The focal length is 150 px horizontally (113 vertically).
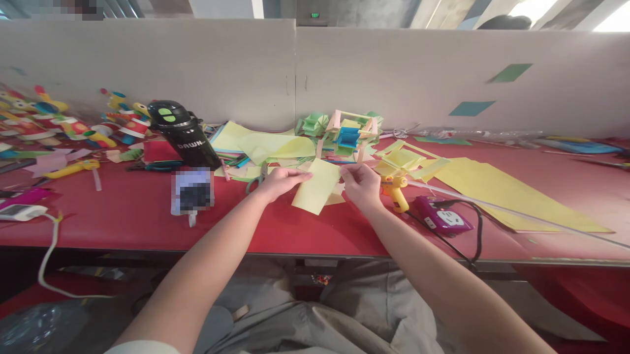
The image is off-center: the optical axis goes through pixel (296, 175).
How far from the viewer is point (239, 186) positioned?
420 mm

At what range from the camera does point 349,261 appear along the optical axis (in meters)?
0.439

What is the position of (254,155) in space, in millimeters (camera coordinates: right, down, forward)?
(-136, -86, 506)

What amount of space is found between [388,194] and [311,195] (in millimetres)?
183

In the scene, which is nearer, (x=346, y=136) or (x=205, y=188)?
(x=205, y=188)

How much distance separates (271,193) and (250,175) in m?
0.186

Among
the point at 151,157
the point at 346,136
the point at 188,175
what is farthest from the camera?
the point at 151,157

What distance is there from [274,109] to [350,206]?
1.780ft

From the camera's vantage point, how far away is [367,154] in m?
0.547

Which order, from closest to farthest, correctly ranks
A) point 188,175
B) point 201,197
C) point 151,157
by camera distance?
point 201,197 → point 188,175 → point 151,157

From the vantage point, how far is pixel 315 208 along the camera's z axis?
300 millimetres

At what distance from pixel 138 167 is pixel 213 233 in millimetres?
459

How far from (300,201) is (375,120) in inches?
17.33

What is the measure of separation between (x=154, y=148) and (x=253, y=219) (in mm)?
451

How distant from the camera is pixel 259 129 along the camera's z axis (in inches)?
26.37

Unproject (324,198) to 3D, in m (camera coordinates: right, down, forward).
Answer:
(0.057, 0.062, 0.312)

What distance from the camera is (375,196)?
283 millimetres

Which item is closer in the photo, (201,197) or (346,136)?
(201,197)

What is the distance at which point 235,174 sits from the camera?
451 mm

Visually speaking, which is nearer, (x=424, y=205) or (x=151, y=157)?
(x=424, y=205)

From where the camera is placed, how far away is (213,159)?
0.454 metres

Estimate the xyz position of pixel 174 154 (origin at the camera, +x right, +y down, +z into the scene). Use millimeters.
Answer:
(-368, -87, 469)

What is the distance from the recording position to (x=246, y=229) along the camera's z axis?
26.4cm
